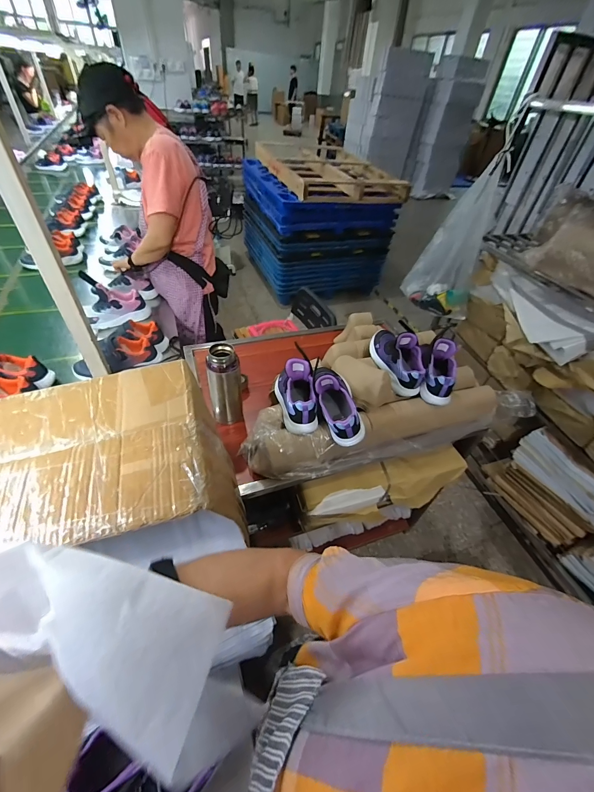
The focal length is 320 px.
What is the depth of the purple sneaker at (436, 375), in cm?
79.7
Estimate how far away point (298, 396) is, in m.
0.689
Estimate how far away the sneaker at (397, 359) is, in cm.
84.3
